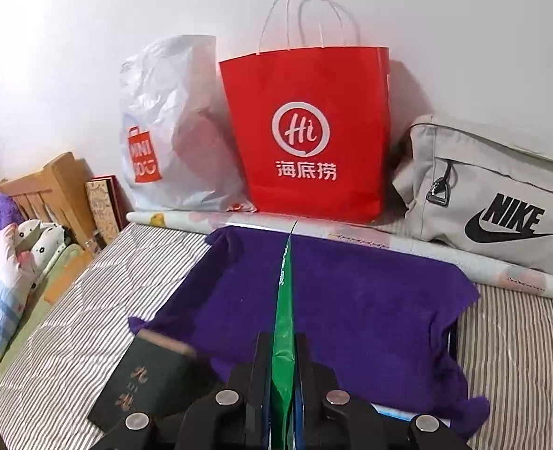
1. Where in the image can you see a grey Nike bag?
[501, 197]
2. From the camera, how far is the flat green sachet seen at [283, 305]?
roughly 0.12 metres
3. Based on this photo, what's the distance between the spot at [136, 144] and the spot at [67, 188]?
roughly 0.58 metres
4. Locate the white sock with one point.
no white sock in view
5. Locate a dark green book and estimate the distance from the camera (meters).
[140, 385], 0.22 metres
6. At what distance from the camera does the spot at [450, 104] appear?
roughly 0.38 metres
